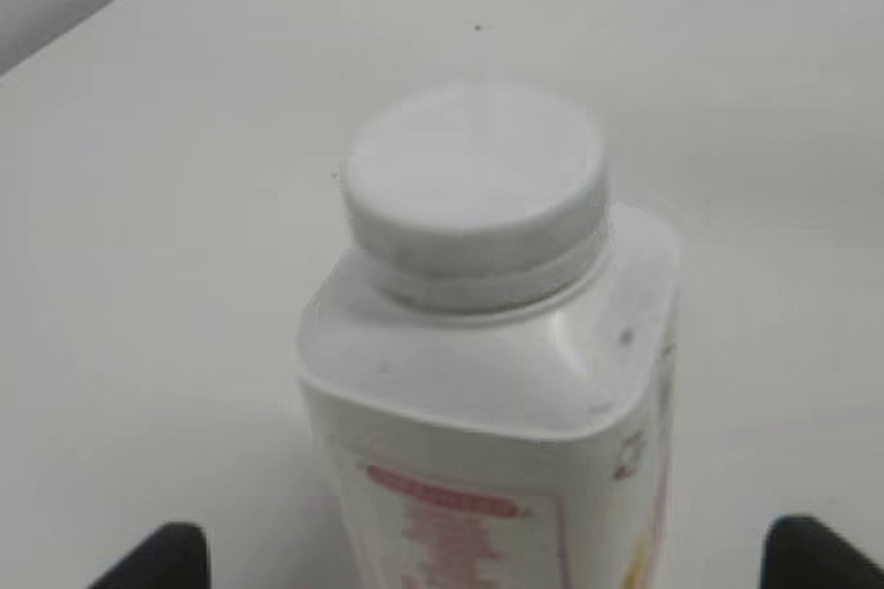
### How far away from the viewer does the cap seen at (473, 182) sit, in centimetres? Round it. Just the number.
13

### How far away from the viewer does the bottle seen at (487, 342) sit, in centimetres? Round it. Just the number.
13

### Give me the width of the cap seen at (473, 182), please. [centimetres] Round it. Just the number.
4

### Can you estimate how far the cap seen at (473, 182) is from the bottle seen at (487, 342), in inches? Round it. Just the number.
1

